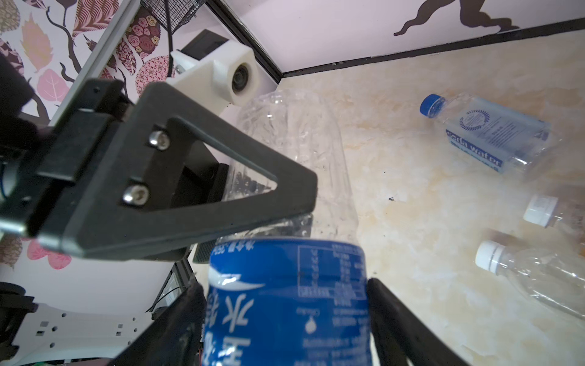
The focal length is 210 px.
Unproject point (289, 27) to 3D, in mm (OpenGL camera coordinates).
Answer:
(18, 402, -604)

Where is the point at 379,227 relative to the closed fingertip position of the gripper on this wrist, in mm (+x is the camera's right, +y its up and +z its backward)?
(160, -35, -248)

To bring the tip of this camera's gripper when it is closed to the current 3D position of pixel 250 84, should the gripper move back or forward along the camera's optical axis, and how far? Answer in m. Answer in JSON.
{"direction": "forward", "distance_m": 0.069}

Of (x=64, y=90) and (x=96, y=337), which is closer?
(x=96, y=337)

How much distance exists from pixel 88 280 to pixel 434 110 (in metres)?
0.957

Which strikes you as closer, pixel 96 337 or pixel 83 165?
pixel 83 165

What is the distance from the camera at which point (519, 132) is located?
231 millimetres

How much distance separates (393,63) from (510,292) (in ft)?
1.399

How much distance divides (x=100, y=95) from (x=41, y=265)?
777 mm

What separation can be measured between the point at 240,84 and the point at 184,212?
0.364ft

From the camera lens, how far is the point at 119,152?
7.3 centimetres

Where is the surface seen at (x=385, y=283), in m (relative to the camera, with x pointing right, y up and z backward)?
(0.152, -0.154, -0.306)

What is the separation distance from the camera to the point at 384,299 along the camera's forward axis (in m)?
0.078

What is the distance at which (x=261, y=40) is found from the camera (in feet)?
2.337

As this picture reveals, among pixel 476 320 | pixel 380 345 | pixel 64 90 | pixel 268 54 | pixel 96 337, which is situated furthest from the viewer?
pixel 268 54

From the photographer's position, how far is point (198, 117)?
0.086 metres

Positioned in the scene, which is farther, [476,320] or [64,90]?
[64,90]

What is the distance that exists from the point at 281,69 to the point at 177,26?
36.5 cm

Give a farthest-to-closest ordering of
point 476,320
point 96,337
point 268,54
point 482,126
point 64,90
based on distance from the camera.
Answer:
point 268,54 → point 64,90 → point 96,337 → point 482,126 → point 476,320

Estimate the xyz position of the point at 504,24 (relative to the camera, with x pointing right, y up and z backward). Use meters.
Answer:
(0.376, 0.237, -0.348)

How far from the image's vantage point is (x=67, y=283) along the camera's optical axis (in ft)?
1.921

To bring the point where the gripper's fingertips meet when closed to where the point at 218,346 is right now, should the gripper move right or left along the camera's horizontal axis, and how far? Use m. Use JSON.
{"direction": "left", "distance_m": 0.021}

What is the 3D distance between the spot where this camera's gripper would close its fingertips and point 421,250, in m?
0.286

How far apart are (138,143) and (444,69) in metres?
0.495

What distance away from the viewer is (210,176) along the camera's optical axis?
0.147 m

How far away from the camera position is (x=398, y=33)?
0.457 m

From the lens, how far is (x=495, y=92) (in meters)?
0.311
